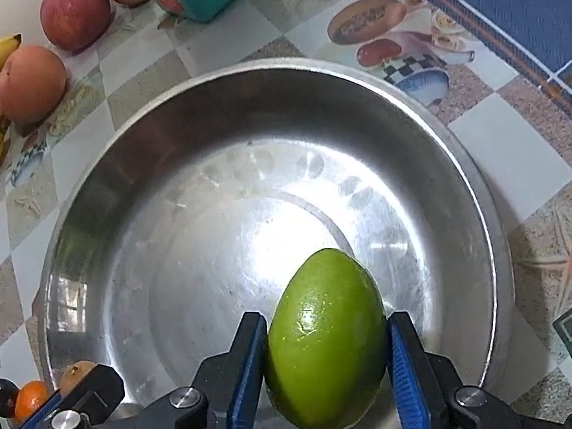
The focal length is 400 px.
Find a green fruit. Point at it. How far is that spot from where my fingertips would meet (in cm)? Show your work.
Where the fingertips would meet: pixel (324, 331), depth ≈ 12.9 cm
Green fruit: pixel (326, 339), depth ≈ 10.3 cm
Forward = object depth − fingertip depth = 10.3 − 12.9 = -2.6 cm
Right of the fingertips ≈ 0.0 cm
Down from the fingertips ≈ -0.5 cm
Straight-line distance = √(forward² + right² + down²) = √((-2.6)² + 0.0² + (-0.5)²) = 2.6 cm
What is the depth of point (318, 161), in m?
0.200
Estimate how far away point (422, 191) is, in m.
0.169
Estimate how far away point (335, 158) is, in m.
0.198
